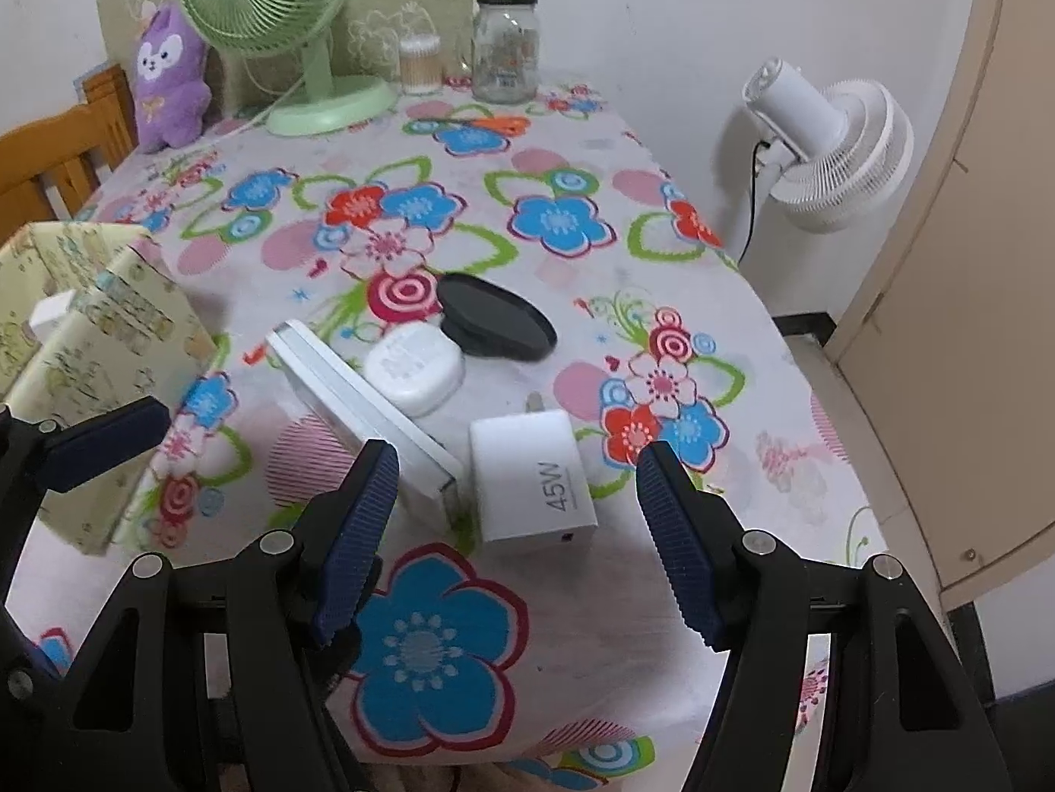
Roughly how long would you say the black round lid is in cm? 6.7 cm
Which would the camera see as farther away: the green desk fan at [270, 0] or the black round lid? the green desk fan
Estimate the camera's range to the white rounded plug. Give it in cm. 22.9 cm
Is the white floor fan at [832, 152] farther from the camera than the white remote control, or is it the other way around? the white floor fan
